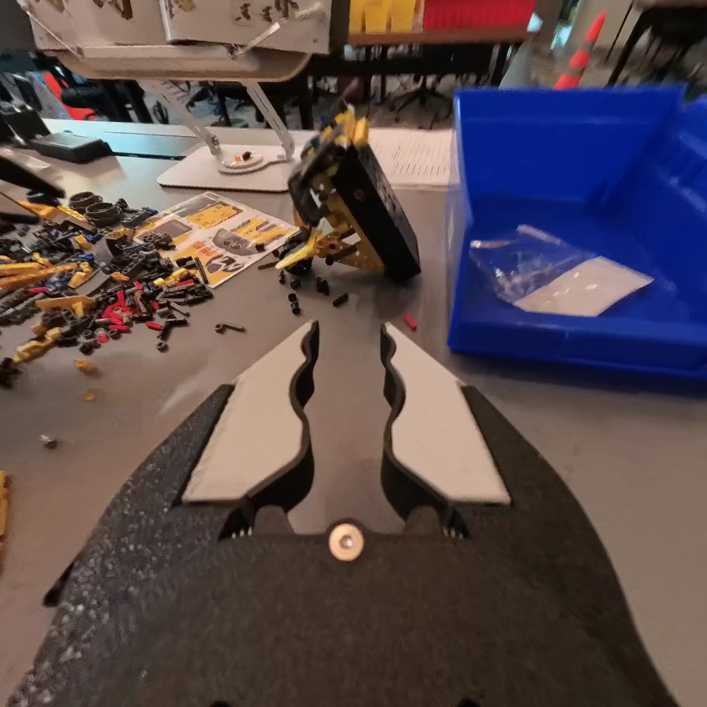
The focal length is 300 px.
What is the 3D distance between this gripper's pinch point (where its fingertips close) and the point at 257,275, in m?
0.18

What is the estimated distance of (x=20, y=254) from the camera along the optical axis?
0.33m

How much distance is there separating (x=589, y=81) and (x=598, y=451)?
511.5 cm

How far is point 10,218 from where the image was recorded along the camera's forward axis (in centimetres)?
16.7

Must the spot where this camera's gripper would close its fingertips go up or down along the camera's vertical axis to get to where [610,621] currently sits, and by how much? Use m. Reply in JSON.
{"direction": "down", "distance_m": 0.056}

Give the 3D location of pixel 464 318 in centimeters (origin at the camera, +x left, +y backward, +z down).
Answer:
(-6.5, -17.4, -2.0)

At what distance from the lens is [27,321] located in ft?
0.87

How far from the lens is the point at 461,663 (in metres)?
0.04

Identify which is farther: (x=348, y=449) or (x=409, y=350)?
(x=348, y=449)

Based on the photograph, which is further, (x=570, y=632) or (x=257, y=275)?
(x=257, y=275)

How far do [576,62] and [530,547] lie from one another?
3066 millimetres

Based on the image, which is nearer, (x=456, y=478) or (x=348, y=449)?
(x=456, y=478)

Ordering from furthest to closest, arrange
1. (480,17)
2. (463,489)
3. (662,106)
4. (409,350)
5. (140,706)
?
(480,17)
(662,106)
(409,350)
(463,489)
(140,706)

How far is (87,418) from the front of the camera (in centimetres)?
20.3

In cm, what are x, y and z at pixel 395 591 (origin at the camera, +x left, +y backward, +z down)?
(-0.7, -4.6, 3.7)

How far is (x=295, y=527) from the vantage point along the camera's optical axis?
0.16 m

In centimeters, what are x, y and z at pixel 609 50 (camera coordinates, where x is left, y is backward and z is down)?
(-340.3, -393.6, -401.4)

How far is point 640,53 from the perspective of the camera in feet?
11.54

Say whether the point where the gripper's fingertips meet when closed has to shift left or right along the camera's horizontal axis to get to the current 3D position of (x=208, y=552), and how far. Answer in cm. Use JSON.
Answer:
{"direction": "left", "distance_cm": 2.5}

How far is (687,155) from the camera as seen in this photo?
0.26 metres

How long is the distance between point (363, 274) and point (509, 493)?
24.9 centimetres

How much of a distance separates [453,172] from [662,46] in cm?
488.5

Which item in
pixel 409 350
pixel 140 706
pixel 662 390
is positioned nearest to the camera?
pixel 140 706

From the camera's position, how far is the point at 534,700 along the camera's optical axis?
1.45 inches

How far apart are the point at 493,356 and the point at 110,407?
27.6 centimetres

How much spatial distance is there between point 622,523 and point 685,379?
0.12m

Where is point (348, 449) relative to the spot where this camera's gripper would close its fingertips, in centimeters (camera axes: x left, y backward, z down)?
(0.3, -2.8, 7.3)
